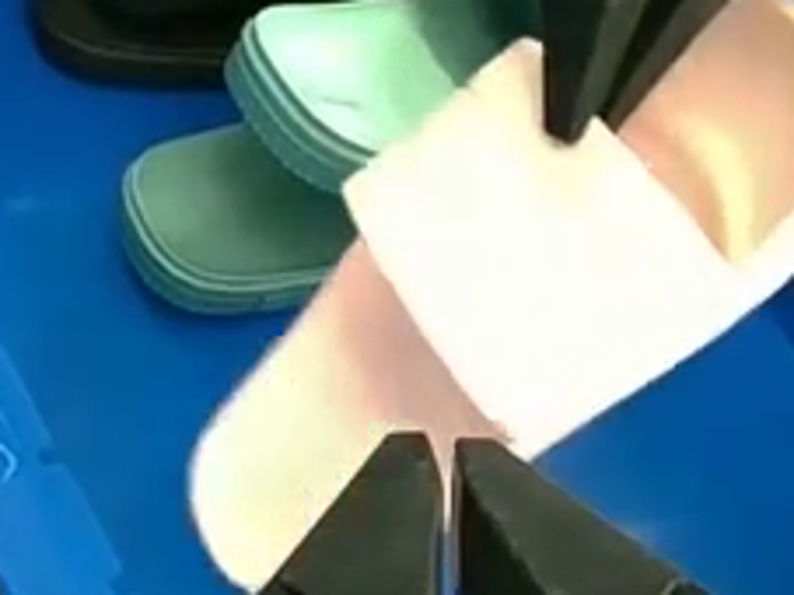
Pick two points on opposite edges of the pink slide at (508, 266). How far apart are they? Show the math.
Physical size ≈ 8.8 cm
Opposite edges: (420, 132), (602, 410)
Size in the image = sqrt((602 - 420)^2 + (410 - 132)^2) = 332 px
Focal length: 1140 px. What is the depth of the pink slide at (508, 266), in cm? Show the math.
Distance = focal length * physical size / size in the image = 1140 * 8.8 / 332 = 30.2 cm
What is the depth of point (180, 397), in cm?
45.7
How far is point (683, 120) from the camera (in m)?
0.311
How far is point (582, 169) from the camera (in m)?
0.285
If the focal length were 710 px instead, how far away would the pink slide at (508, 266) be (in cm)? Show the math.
Distance = focal length * physical size / size in the image = 710 * 8.8 / 332 = 18.8 cm
